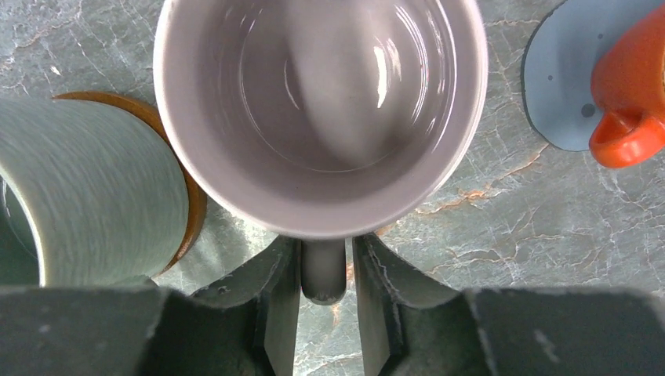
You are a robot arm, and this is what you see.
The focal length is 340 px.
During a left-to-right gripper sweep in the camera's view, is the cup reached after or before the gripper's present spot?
After.
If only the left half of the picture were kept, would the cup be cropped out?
Yes.
